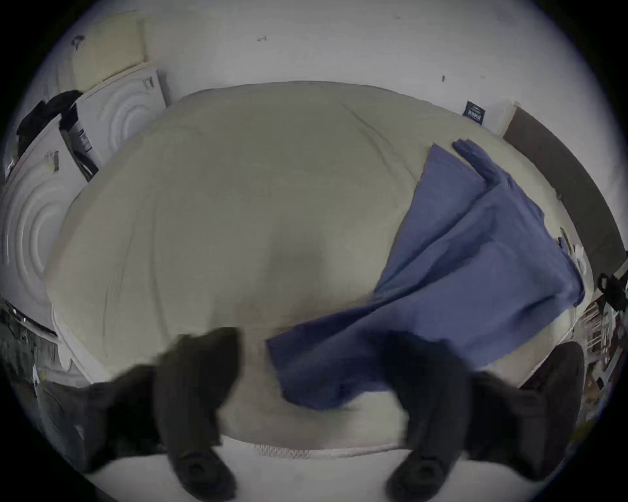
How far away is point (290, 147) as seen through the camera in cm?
23.7

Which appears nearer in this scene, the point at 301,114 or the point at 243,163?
the point at 243,163

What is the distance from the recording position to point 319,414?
101 mm

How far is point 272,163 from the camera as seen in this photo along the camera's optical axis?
0.712 feet

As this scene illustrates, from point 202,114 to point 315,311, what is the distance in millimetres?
571

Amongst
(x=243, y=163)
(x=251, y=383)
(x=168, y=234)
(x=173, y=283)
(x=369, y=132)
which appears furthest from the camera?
(x=369, y=132)

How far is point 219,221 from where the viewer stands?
0.171m

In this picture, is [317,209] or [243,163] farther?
[243,163]

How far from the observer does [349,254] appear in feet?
0.516

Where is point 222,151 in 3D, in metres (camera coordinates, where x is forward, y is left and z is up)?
(0.237, 0.141, 0.155)

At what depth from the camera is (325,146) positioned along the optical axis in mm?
242

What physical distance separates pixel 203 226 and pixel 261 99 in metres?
0.472

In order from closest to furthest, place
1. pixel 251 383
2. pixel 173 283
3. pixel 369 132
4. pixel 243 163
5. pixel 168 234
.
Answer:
pixel 251 383
pixel 173 283
pixel 168 234
pixel 243 163
pixel 369 132

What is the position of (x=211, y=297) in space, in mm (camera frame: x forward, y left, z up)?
(134, 84, -38)

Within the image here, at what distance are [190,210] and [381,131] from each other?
0.341 metres

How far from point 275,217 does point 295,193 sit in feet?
0.125

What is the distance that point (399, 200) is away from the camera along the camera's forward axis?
7.59 inches

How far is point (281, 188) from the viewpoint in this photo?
0.193 metres

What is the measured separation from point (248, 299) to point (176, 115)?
71.5 centimetres

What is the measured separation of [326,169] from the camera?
213 mm

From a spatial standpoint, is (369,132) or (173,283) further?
(369,132)

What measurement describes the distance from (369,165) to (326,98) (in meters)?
0.364

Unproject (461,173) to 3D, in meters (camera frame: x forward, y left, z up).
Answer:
(0.241, -0.258, 0.139)
